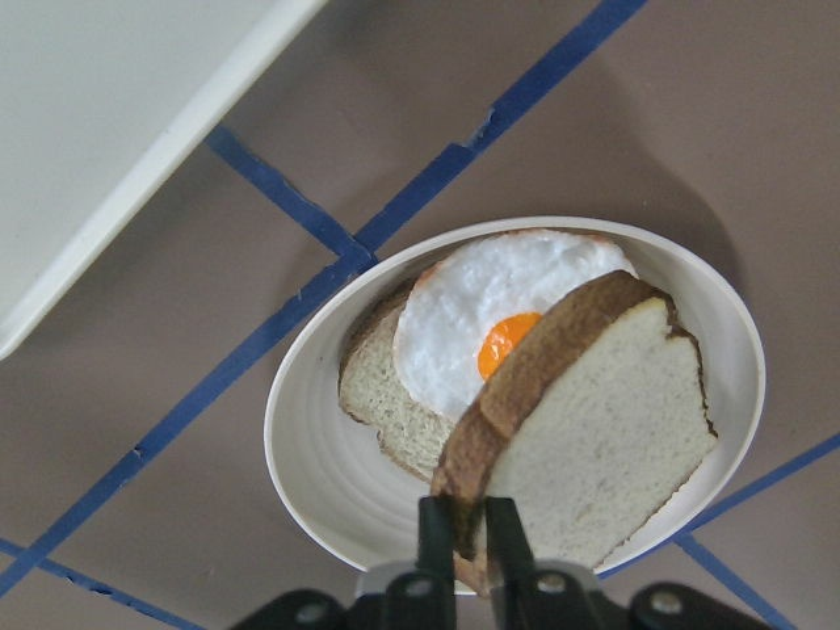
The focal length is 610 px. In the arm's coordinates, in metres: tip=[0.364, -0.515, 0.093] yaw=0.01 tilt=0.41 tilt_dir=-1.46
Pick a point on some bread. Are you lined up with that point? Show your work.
Bread: at (412, 433)
Spot straight below the gripper: (445, 376)
Error right in the picture ≈ -0.012 m
Error up in the picture ≈ -0.035 m
Picture right, in the arm's axes = (cos(yaw), sin(yaw)) = (cos(0.01), sin(0.01)) = (1.000, 0.010)
Picture up, in the arm's axes = (-sin(yaw), cos(yaw)) = (-0.010, 1.000)
Move = error right × picture right + error up × picture up = -0.012 × (1.000, 0.010) + (-0.035) × (-0.010, 1.000) = (-0.012, -0.035) m
Goal = tip + move = (0.364, -0.515) + (-0.012, -0.035) = (0.352, -0.550) m
Length of the move = √((-0.012)² + (-0.035)²) = 0.037 m
Lined up (within 0.02 m)? 0.037 ≥ 0.02, so no
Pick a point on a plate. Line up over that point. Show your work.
Plate: at (343, 491)
Spot straight below the gripper: (445, 376)
Error right in the picture ≈ -0.045 m
Error up in the picture ≈ -0.075 m
Picture right, in the arm's axes = (cos(yaw), sin(yaw)) = (cos(0.01), sin(0.01)) = (1.000, 0.010)
Picture up, in the arm's axes = (-sin(yaw), cos(yaw)) = (-0.010, 1.000)
Move = error right × picture right + error up × picture up = -0.045 × (1.000, 0.010) + (-0.075) × (-0.010, 1.000) = (-0.044, -0.075) m
Goal = tip + move = (0.364, -0.515) + (-0.044, -0.075) = (0.320, -0.590) m
Length of the move = √((-0.044)² + (-0.075)²) = 0.087 m
Lined up to begin with (within 0.02 m)? 0.087 ≥ 0.02, so no
